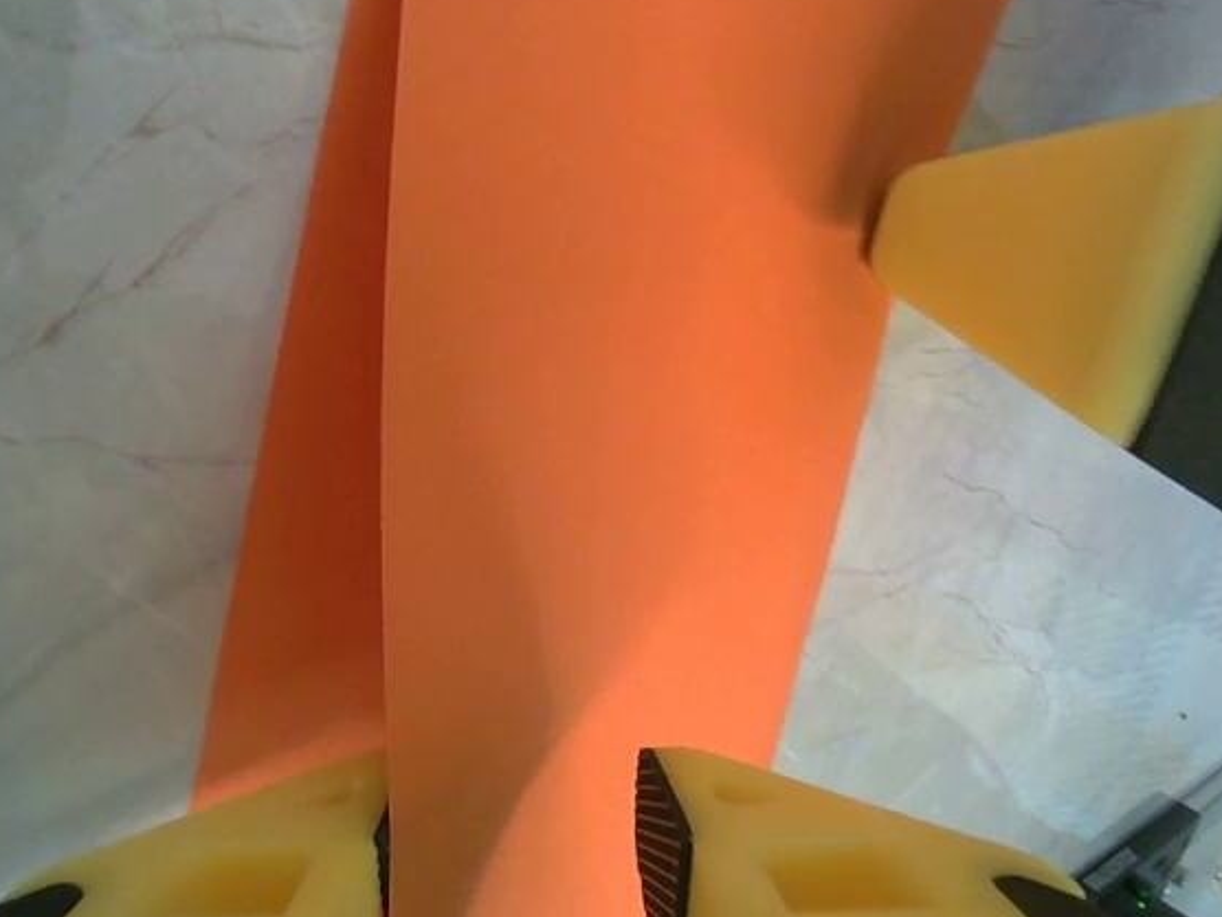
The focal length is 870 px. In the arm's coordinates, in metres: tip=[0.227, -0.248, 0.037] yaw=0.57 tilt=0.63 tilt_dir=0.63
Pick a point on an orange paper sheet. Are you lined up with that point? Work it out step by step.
Orange paper sheet: pixel (653, 130)
Going straight down, the gripper lands at: (442, 697)
Error right in the picture ~ 0.032 m
Error up in the picture ~ 0.065 m
Picture right, in the arm's axes = (cos(yaw), sin(yaw)) = (cos(0.57), sin(0.57)) = (0.842, 0.540)
Picture up, in the arm's axes = (-sin(yaw), cos(yaw)) = (-0.540, 0.842)
Move = error right * picture right + error up * picture up = 0.032 * (0.842, 0.540) + 0.065 * (-0.540, 0.842) = (-0.008, 0.072) m
Goal = tip + move = (0.227, -0.248) + (-0.008, 0.072) = (0.219, -0.176) m
Length of the move = sqrt((-0.008)**2 + 0.072**2) = 0.072 m
Lined up (within 0.02 m)? 0.072 >= 0.02, so no
